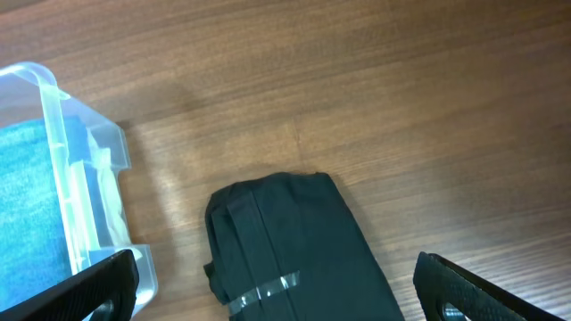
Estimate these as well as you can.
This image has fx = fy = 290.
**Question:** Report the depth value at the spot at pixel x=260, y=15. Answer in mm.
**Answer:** 405 mm.

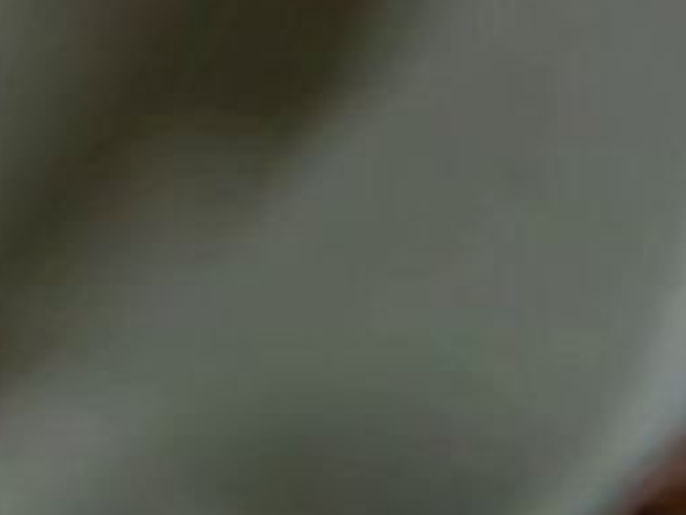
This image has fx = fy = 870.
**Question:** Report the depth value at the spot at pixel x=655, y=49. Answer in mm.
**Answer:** 81 mm.

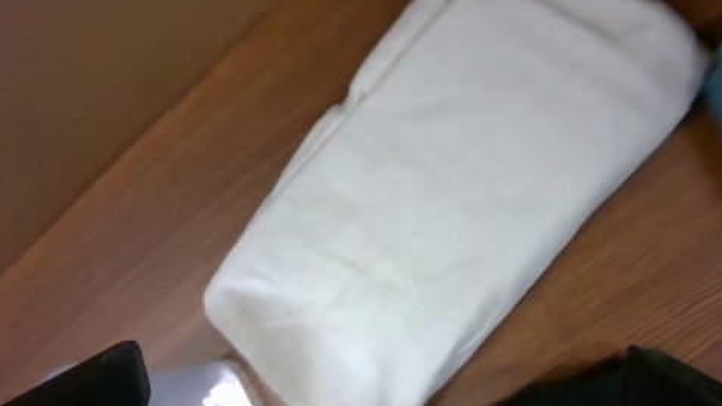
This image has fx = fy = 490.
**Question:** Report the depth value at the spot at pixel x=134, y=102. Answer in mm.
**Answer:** 422 mm.

